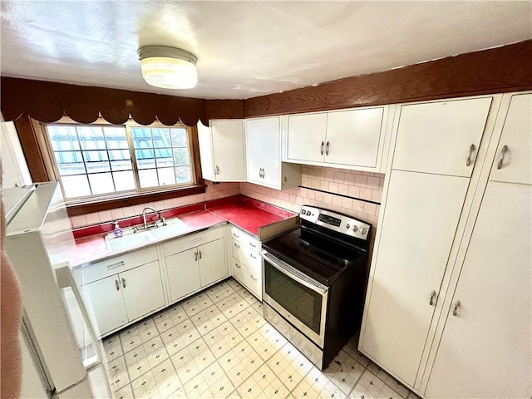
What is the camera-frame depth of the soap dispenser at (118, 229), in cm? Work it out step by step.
Opposite edges: (115, 221), (119, 237)
True size across the view: about 16.8 cm
Size in pixels = sqrt((119 - 115)^2 + (237 - 221)^2) = 16 px
Focal length: about 220 px
Distance = focal length * true size / size in pixels = 220 * 16.8 / 16 = 231.0 cm
